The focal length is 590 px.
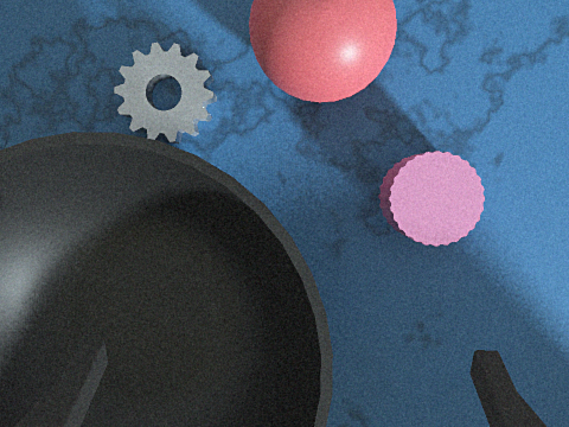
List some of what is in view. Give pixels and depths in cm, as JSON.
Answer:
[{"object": "cap", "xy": [432, 197], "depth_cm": 17.4}, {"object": "bowl", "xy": [115, 278], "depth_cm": 19.6}, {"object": "gear", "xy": [146, 82], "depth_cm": 18.8}, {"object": "ball", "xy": [323, 44], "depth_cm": 15.4}]

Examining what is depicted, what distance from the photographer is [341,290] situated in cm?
19.9

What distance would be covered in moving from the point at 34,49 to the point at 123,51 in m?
0.030

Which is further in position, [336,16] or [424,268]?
[424,268]

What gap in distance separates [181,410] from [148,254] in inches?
2.11

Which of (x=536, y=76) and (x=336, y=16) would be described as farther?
(x=536, y=76)

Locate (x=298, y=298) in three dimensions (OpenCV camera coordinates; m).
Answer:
(0.004, 0.024, 0.167)

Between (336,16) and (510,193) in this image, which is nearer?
(336,16)

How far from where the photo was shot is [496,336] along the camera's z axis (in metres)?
0.199

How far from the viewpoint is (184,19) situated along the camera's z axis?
0.639ft

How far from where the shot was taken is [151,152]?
15.1 cm

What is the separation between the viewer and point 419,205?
0.174 m

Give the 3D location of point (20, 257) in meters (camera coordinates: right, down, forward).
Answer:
(-0.083, 0.014, 0.187)

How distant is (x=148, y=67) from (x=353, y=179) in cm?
7.6

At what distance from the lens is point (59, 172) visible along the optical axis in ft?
0.555

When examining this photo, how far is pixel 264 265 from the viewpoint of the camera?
17.9cm

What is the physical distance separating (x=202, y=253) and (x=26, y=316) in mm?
61

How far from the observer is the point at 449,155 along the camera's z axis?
0.173 meters
